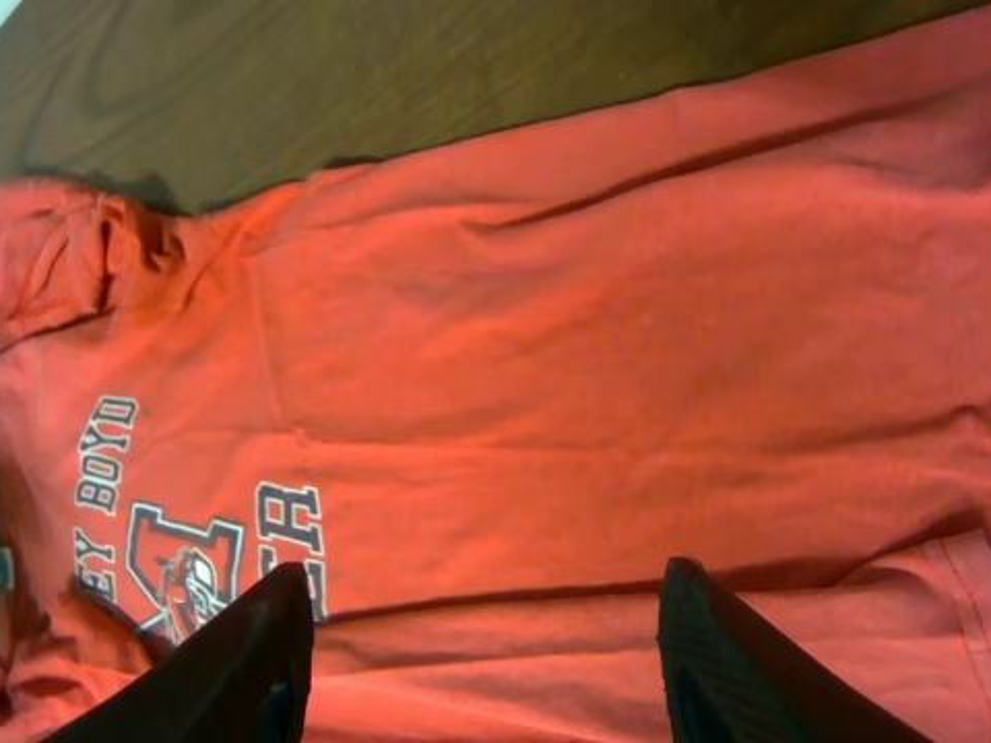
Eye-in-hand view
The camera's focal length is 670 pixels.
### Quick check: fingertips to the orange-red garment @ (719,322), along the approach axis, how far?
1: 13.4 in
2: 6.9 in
2

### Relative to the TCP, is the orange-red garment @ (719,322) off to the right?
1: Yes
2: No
1

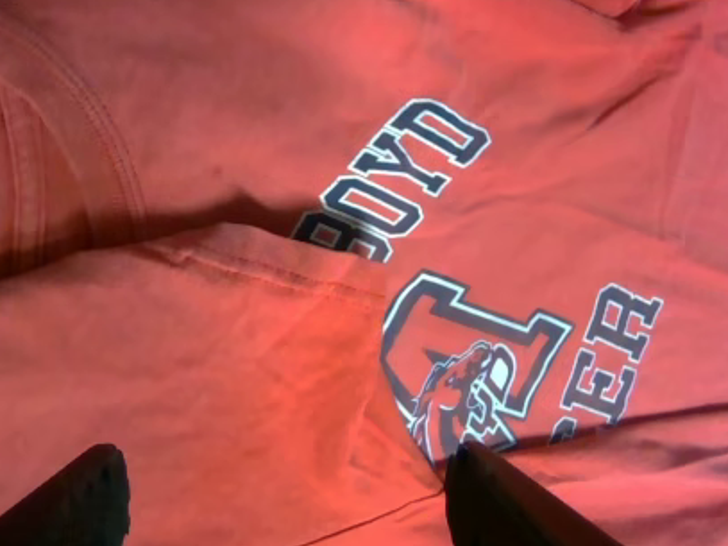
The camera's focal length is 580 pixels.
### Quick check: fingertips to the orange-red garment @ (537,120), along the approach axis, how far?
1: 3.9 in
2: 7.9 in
2

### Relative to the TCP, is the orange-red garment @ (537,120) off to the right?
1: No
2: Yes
2

